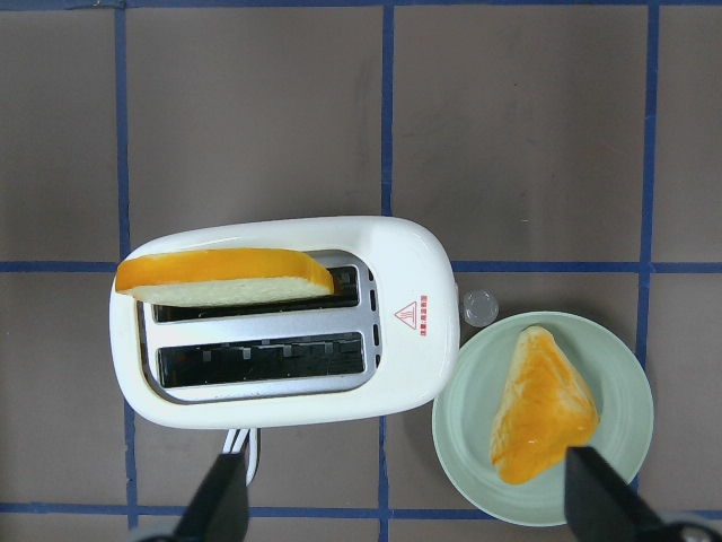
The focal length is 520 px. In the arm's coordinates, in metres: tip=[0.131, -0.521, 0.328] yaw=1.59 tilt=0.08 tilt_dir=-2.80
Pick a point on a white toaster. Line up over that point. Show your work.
White toaster: pixel (408, 382)
Where the gripper would land: (390, 360)
Error right in the picture ≈ 0.012 m
Error up in the picture ≈ -0.014 m
Picture right, in the arm's axes = (cos(yaw), sin(yaw)) = (cos(1.59), sin(1.59)) = (-0.019, 1.000)
Picture up, in the arm's axes = (-sin(yaw), cos(yaw)) = (-1.000, -0.019)
Move = error right · picture right + error up · picture up = 0.012 · (-0.019, 1.000) + (-0.014) · (-1.000, -0.019) = (0.014, 0.012) m
Goal = tip + move = (0.131, -0.521) + (0.014, 0.012) = (0.145, -0.509) m
Length of the move = √(0.014² + 0.012²) = 0.018 m
Lined up to begin with (within 0.02 m)? 0.018 < 0.02, so yes
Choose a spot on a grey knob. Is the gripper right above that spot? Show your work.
Grey knob: pixel (481, 305)
Where the gripper would land: (390, 360)
Error right in the picture ≈ 0.060 m
Error up in the picture ≈ 0.032 m
Picture right, in the arm's axes = (cos(yaw), sin(yaw)) = (cos(1.59), sin(1.59)) = (-0.019, 1.000)
Picture up, in the arm's axes = (-sin(yaw), cos(yaw)) = (-1.000, -0.019)
Move = error right · picture right + error up · picture up = 0.060 · (-0.019, 1.000) + 0.032 · (-1.000, -0.019) = (-0.033, 0.059) m
Goal = tip + move = (0.131, -0.521) + (-0.033, 0.059) = (0.098, -0.462) m
Length of the move = √((-0.033)² + 0.059²) = 0.068 m
Lined up (within 0.02 m)? 0.068 ≥ 0.02, so no
